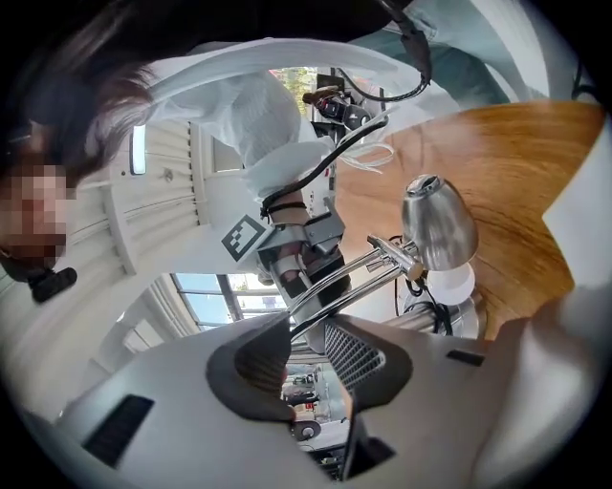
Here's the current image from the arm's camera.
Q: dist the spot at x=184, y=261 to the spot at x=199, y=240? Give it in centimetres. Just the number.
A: 101.5
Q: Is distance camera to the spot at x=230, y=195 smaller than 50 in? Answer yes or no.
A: No.
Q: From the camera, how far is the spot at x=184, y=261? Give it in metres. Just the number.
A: 3.025
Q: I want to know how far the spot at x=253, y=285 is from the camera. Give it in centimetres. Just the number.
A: 399.4
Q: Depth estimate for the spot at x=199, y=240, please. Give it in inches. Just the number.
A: 106.3
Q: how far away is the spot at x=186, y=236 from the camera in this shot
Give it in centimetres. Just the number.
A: 230.8
